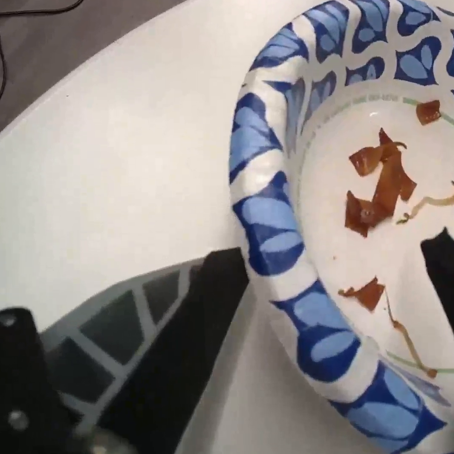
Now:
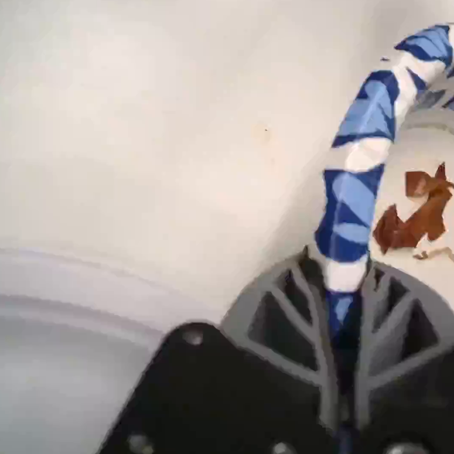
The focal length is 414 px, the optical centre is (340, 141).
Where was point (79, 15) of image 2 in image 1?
[114, 137]
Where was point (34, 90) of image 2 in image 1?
[81, 249]
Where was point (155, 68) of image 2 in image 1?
[221, 177]
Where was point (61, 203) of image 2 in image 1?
hidden
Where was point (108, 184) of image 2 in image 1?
hidden
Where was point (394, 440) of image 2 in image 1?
on the gripper
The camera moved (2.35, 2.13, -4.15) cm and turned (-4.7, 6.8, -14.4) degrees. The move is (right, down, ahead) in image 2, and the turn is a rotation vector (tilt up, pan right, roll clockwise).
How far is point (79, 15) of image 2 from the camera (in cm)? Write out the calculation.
Same point in image 1: (114, 137)
Lens distortion: too large to triangulate
Depth ≈ 17.3 cm
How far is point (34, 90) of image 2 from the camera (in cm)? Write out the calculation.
Same point in image 1: (81, 249)
Lens distortion: too large to triangulate
Depth ≈ 15.3 cm
